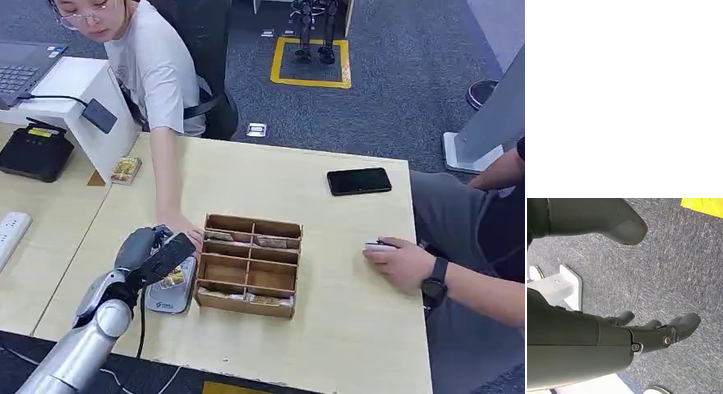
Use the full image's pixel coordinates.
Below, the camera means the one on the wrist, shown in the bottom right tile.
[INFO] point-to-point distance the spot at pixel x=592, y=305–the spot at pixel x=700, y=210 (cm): 92
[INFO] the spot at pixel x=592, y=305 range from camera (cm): 126
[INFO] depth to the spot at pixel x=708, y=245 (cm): 56
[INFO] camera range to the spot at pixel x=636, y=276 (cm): 87
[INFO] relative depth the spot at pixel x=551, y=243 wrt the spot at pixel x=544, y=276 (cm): -35
